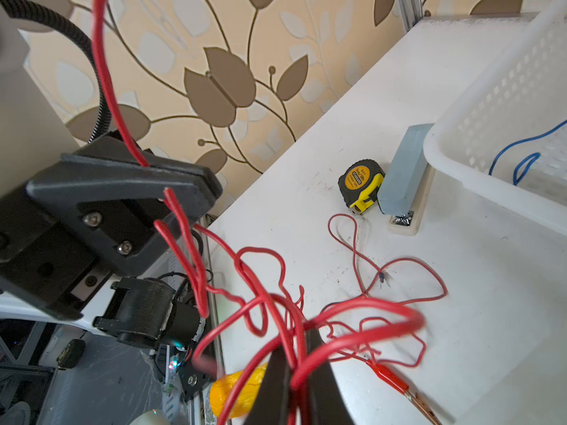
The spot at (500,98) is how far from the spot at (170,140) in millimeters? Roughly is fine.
roughly 587 mm

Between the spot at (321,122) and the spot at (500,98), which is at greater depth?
That's the spot at (321,122).

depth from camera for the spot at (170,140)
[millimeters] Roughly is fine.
About 563 mm.

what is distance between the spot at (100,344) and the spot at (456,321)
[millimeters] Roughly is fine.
It's about 782 mm.

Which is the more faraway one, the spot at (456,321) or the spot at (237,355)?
The farther one is the spot at (237,355).

